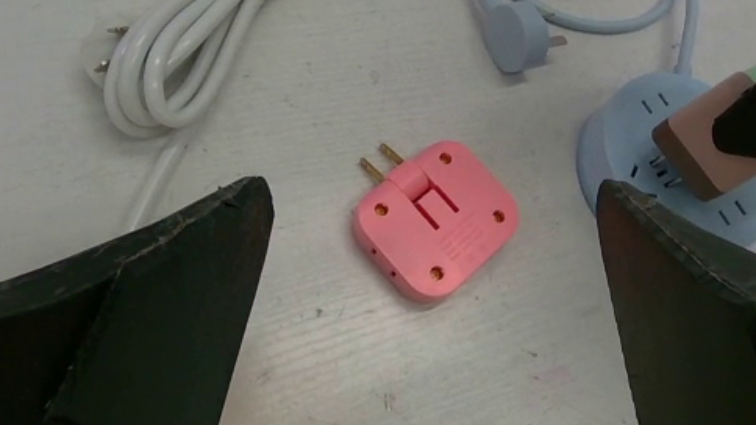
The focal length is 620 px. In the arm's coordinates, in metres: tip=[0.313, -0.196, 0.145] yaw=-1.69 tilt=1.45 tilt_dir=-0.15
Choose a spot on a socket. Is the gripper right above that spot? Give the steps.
Socket: pixel (622, 153)
Going straight down, the gripper lands at: (348, 322)
Gap right in the image ≈ 0.120 m
Gap up in the image ≈ 0.083 m
Image right, in the arm's axes = (cos(yaw), sin(yaw)) = (cos(-1.69), sin(-1.69)) = (-0.119, -0.993)
Image up, in the arm's axes = (-sin(yaw), cos(yaw)) = (0.993, -0.119)
Move = gap right × image right + gap up × image up = 0.120 × (-0.119, -0.993) + 0.083 × (0.993, -0.119) = (0.068, -0.129) m
New position = tip + move = (0.313, -0.196) + (0.068, -0.129) = (0.381, -0.325) m
Length of the move = √(0.068² + (-0.129)²) = 0.146 m
Lined up (within 0.02 m)? 0.146 ≥ 0.02, so no
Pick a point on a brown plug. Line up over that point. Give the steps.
Brown plug: pixel (697, 153)
Going straight down, the gripper lands at: (348, 322)
Gap right in the image ≈ 0.133 m
Gap up in the image ≈ 0.065 m
Image right, in the arm's axes = (cos(yaw), sin(yaw)) = (cos(-1.69), sin(-1.69)) = (-0.119, -0.993)
Image up, in the arm's axes = (-sin(yaw), cos(yaw)) = (0.993, -0.119)
Move = gap right × image right + gap up × image up = 0.133 × (-0.119, -0.993) + 0.065 × (0.993, -0.119) = (0.049, -0.140) m
New position = tip + move = (0.313, -0.196) + (0.049, -0.140) = (0.362, -0.336) m
Length of the move = √(0.049² + (-0.140)²) = 0.148 m
Lined up to begin with (within 0.02 m)? 0.148 ≥ 0.02, so no
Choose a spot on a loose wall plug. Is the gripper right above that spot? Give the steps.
Loose wall plug: pixel (516, 36)
Going straight down, the gripper lands at: (348, 322)
Gap right in the image ≈ 0.067 m
Gap up in the image ≈ 0.143 m
Image right, in the arm's axes = (cos(yaw), sin(yaw)) = (cos(-1.69), sin(-1.69)) = (-0.119, -0.993)
Image up, in the arm's axes = (-sin(yaw), cos(yaw)) = (0.993, -0.119)
Move = gap right × image right + gap up × image up = 0.067 × (-0.119, -0.993) + 0.143 × (0.993, -0.119) = (0.134, -0.084) m
New position = tip + move = (0.313, -0.196) + (0.134, -0.084) = (0.447, -0.280) m
Length of the move = √(0.134² + (-0.084)²) = 0.158 m
Lined up (within 0.02 m)? 0.158 ≥ 0.02, so no
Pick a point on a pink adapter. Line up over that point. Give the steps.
Pink adapter: pixel (435, 239)
Going straight down, the gripper lands at: (348, 322)
Gap right in the image ≈ 0.031 m
Gap up in the image ≈ 0.034 m
Image right, in the arm's axes = (cos(yaw), sin(yaw)) = (cos(-1.69), sin(-1.69)) = (-0.119, -0.993)
Image up, in the arm's axes = (-sin(yaw), cos(yaw)) = (0.993, -0.119)
Move = gap right × image right + gap up × image up = 0.031 × (-0.119, -0.993) + 0.034 × (0.993, -0.119) = (0.030, -0.035) m
New position = tip + move = (0.313, -0.196) + (0.030, -0.035) = (0.343, -0.231) m
Length of the move = √(0.030² + (-0.035)²) = 0.046 m
Lined up to begin with (within 0.02 m)? 0.046 ≥ 0.02, so no
